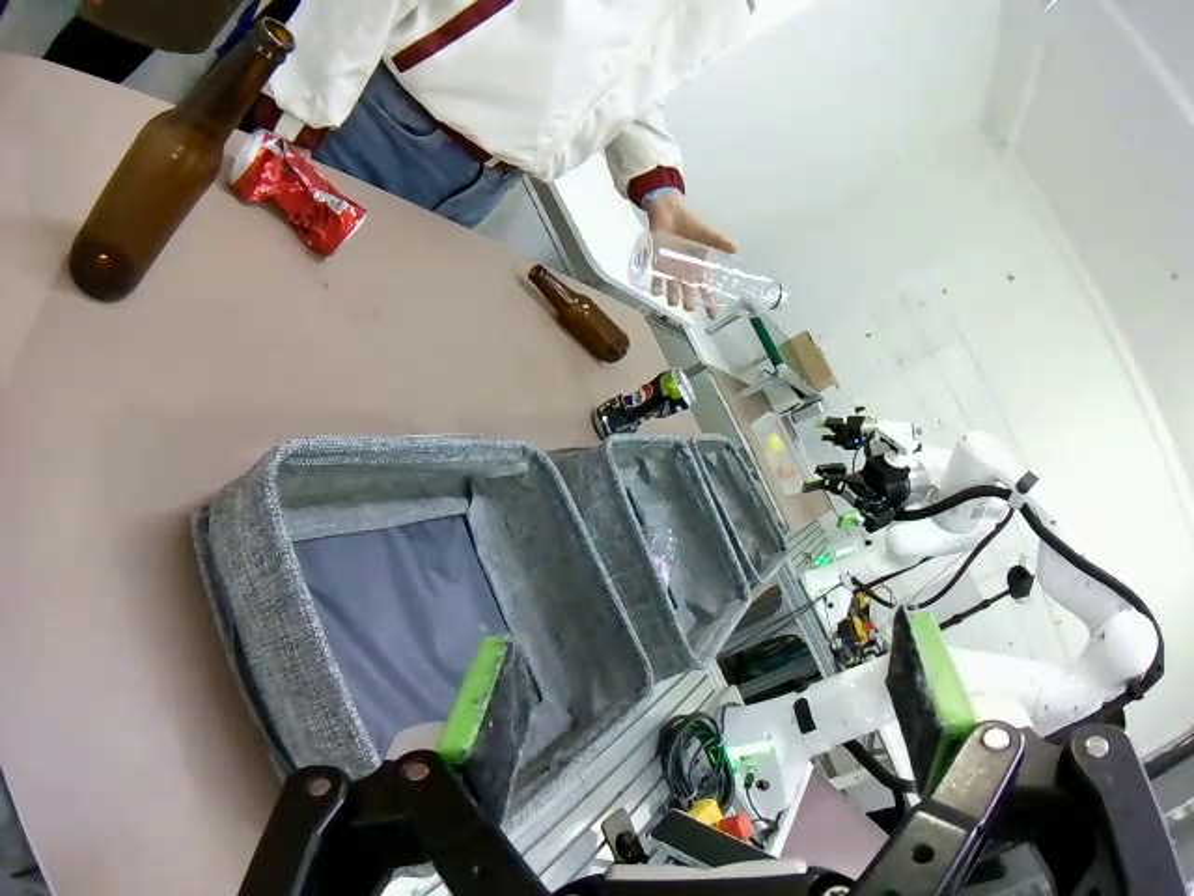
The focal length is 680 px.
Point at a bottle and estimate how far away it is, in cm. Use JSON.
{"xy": [165, 172], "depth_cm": 27.7}
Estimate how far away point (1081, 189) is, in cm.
252.7
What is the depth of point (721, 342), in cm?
247.6
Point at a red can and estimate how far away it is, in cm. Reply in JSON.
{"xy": [295, 191], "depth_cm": 49.0}
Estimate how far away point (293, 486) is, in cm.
36.1
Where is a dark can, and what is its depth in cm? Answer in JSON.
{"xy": [644, 402], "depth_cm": 84.3}
